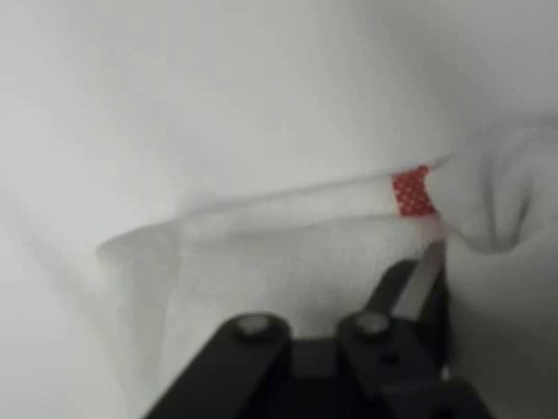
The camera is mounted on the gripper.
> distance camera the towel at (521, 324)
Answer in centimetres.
13.6
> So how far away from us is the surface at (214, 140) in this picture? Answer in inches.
7.5
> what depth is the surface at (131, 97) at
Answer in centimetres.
19.4
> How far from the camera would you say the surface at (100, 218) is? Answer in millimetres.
206
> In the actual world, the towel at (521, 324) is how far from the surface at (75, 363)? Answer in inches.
5.3
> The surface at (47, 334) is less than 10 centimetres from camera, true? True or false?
false
